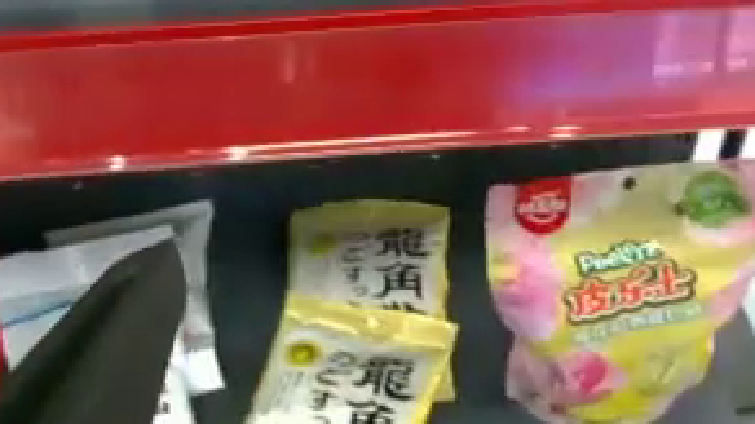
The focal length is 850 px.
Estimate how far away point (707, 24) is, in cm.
23.0
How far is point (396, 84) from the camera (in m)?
0.231
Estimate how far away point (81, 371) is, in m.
0.096
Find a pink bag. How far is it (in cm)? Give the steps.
Position in the image: (632, 288)
Edge pixels: (497, 307), (745, 288)
Size in pixels = √((745 − 497)² + (307 − 288)²) = 249 px
Actual size ≈ 15.5 cm
Depth = focal length × actual size ÷ size in pixels = 850 × 15.5 ÷ 249 = 52.9 cm
